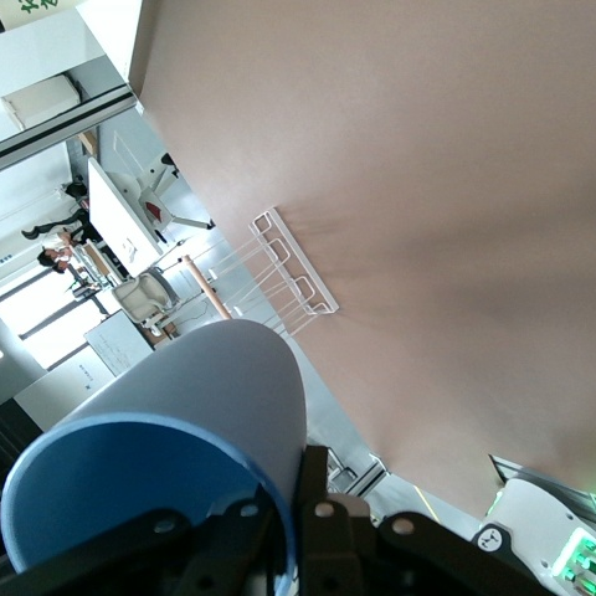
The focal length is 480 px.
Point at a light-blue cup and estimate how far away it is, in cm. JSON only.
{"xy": [201, 425], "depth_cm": 11.6}
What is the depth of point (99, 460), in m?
0.158
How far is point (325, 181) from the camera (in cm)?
71.2
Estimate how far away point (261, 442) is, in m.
0.125
